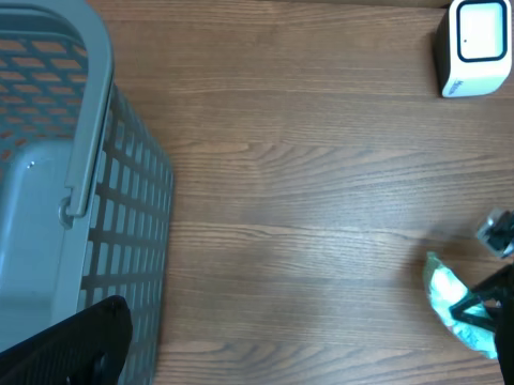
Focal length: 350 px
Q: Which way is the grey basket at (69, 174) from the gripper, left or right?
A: Left!
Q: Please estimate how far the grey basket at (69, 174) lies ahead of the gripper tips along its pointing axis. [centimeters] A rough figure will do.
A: 13 centimeters in the pointing direction.
